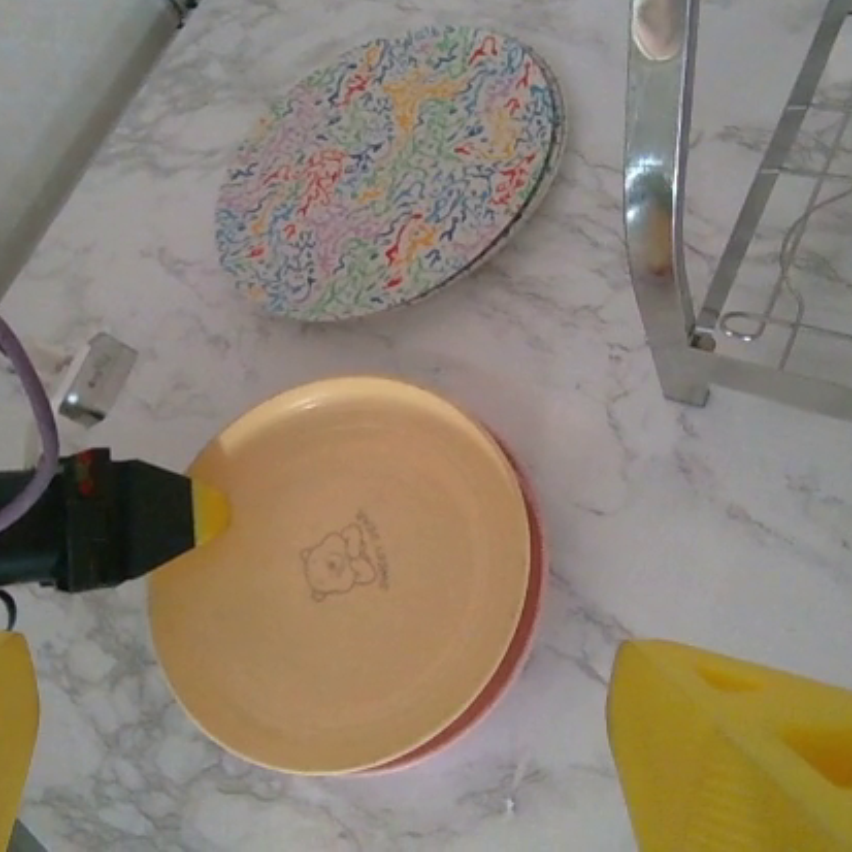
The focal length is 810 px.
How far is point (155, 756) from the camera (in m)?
0.452
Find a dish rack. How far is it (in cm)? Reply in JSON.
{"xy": [838, 310], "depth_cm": 39.2}
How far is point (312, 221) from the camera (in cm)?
57.3
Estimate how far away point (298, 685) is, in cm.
39.4
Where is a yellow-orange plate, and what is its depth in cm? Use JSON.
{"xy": [329, 634], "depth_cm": 40.2}
